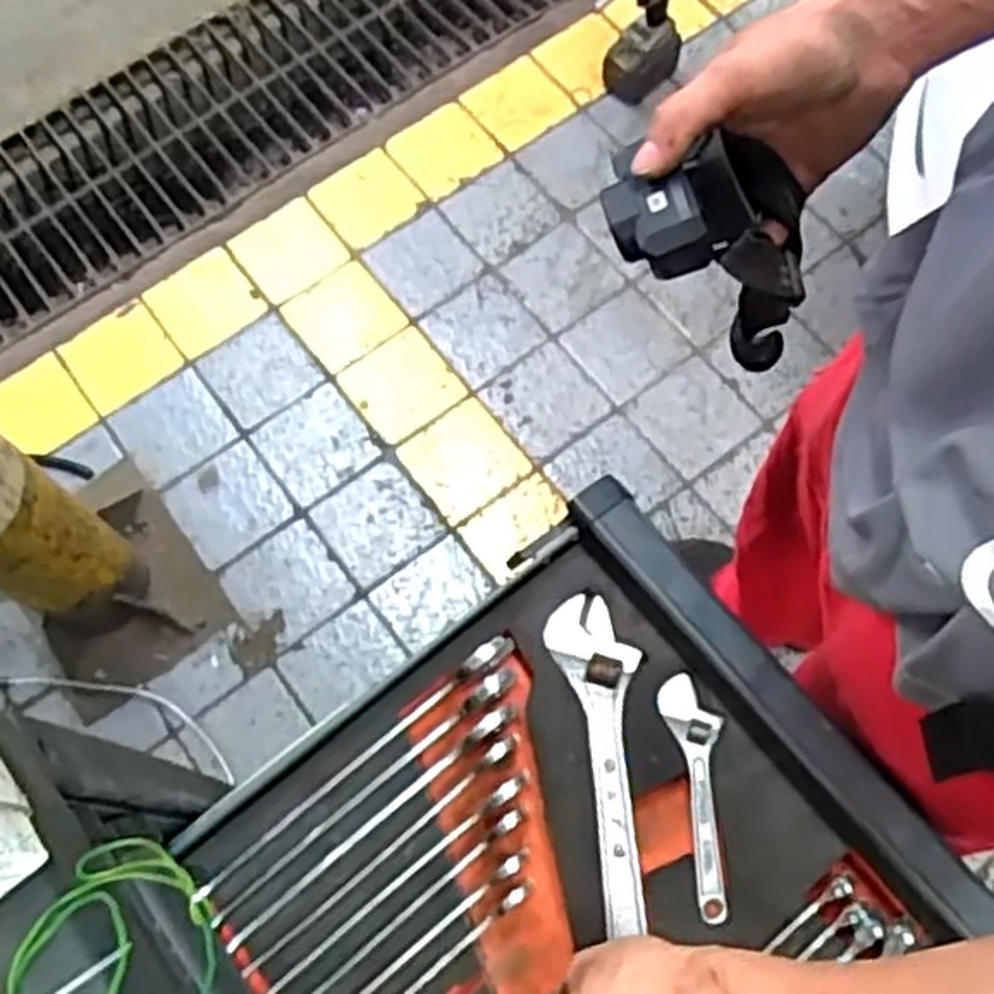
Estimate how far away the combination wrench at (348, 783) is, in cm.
64.9
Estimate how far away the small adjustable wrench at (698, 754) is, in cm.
64.2
